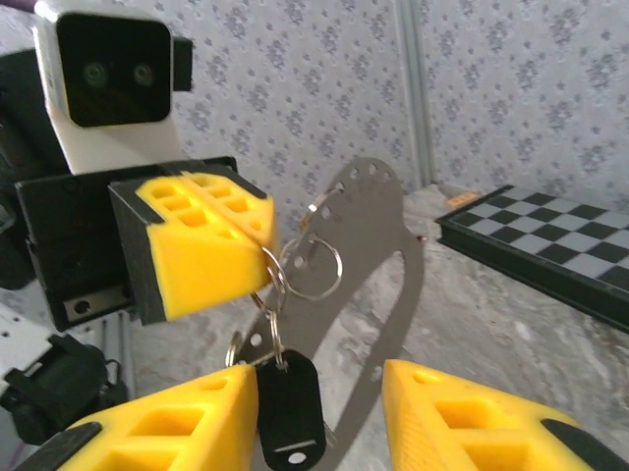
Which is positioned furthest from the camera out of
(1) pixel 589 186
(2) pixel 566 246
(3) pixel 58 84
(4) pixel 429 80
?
(4) pixel 429 80

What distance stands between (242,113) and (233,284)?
648 mm

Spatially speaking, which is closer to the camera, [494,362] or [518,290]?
[494,362]

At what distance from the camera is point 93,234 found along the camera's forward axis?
161 mm

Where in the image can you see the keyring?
[314,266]

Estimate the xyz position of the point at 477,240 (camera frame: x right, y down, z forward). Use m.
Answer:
(0.247, 0.008, 0.587)

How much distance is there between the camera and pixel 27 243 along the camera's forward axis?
15.5cm

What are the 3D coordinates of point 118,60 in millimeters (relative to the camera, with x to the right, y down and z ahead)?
(-75, -67, 145)

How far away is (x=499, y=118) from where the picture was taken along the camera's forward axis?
717 millimetres

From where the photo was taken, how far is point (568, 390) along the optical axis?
380 mm

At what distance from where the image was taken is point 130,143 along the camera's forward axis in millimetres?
167

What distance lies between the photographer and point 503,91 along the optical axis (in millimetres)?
688

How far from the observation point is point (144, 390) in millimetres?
526

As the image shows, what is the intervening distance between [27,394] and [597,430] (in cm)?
52.2

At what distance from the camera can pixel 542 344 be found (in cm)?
43.5

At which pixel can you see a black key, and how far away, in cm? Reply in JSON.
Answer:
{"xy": [290, 404], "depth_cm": 9.9}

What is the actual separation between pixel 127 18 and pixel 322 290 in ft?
0.41

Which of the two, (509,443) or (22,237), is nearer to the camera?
(509,443)

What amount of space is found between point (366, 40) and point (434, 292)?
53.6cm
